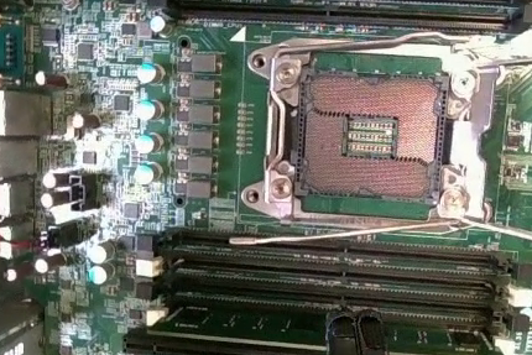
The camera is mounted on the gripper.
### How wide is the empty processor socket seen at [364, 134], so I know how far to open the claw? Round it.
about 6 cm

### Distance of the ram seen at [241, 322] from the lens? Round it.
about 19 cm

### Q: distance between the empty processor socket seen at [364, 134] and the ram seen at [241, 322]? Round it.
about 9 cm

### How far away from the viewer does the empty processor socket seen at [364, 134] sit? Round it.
about 20 cm

